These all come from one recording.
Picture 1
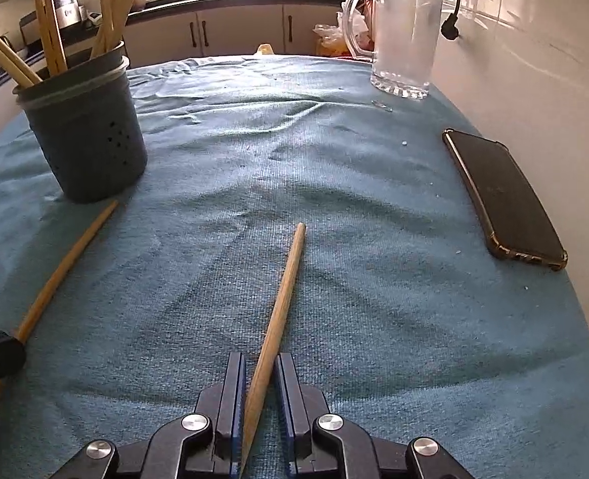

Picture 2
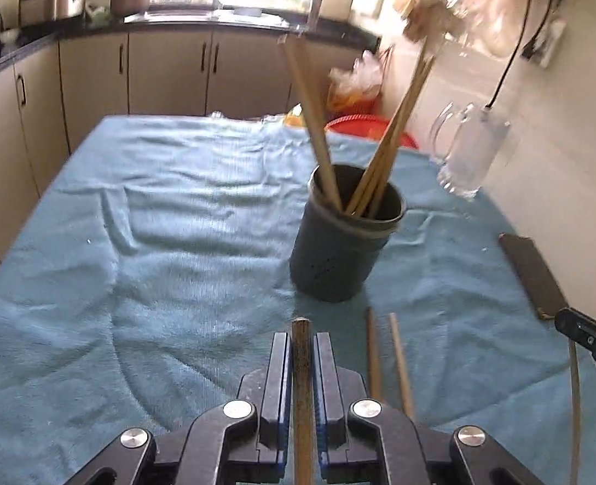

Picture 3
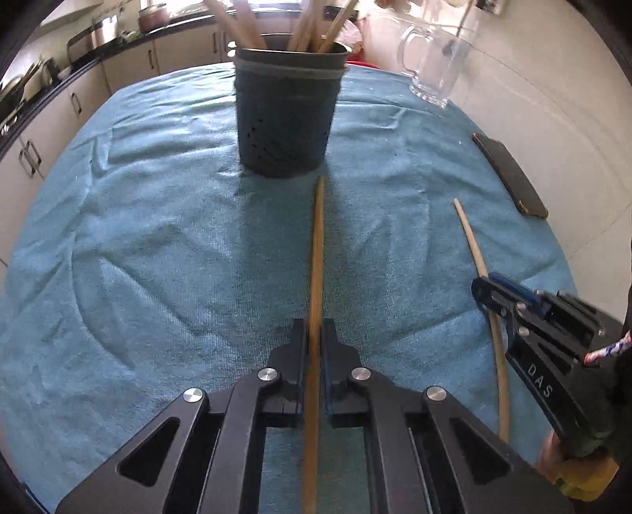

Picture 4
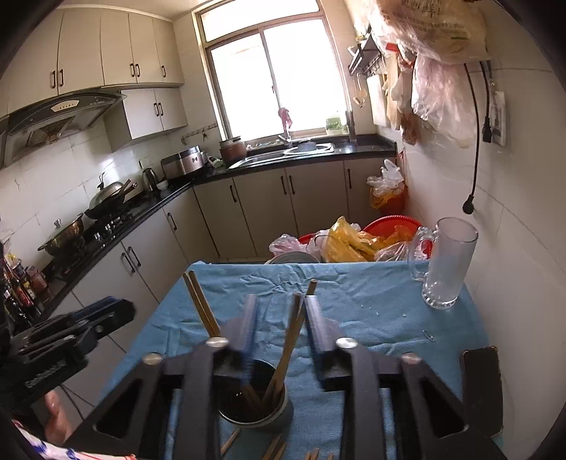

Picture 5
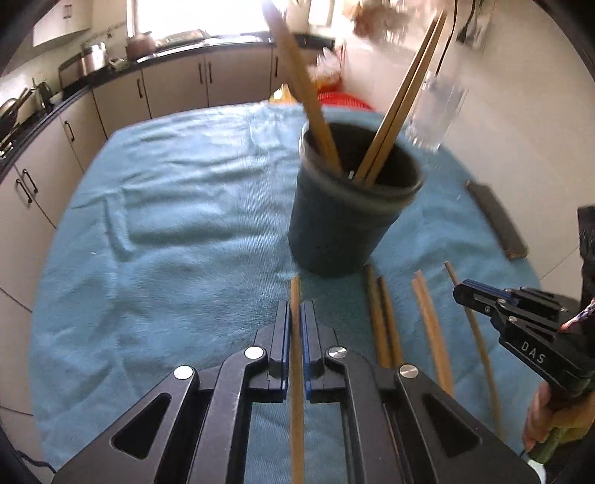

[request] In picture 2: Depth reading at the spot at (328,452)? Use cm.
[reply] 7
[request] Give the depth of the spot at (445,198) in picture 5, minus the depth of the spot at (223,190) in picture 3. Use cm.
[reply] 11
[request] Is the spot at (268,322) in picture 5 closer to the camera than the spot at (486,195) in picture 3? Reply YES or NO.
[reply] YES
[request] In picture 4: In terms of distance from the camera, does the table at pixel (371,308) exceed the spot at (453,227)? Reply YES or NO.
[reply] YES
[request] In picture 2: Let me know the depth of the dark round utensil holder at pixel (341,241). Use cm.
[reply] 26
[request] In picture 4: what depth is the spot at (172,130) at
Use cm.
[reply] 165
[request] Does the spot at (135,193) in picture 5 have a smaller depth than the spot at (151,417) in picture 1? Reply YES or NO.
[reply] NO
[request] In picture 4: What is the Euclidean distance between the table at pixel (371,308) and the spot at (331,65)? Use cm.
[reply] 190
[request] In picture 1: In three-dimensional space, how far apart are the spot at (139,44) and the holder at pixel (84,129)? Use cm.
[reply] 141
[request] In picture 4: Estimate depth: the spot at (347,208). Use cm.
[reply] 137
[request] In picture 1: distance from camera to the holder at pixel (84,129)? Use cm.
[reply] 15
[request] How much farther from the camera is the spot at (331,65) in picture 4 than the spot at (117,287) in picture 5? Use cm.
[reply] 116
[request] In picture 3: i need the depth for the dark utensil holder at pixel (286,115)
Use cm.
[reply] 13
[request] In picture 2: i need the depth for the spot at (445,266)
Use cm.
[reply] 39
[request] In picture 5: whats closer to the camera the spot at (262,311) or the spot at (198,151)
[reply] spot at (262,311)
